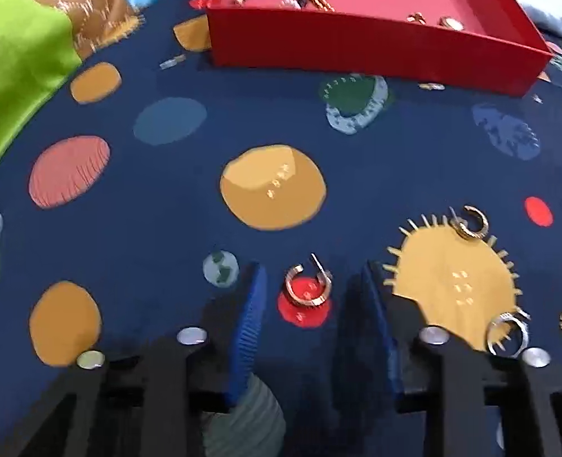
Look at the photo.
The surface at (x=27, y=214) is at a depth of 14 centimetres.
Given the surface at (x=240, y=116) and the surface at (x=101, y=264), the farther one from the lens is the surface at (x=240, y=116).
The distance of the surface at (x=429, y=83) from the surface at (x=27, y=214) is about 25 centimetres.
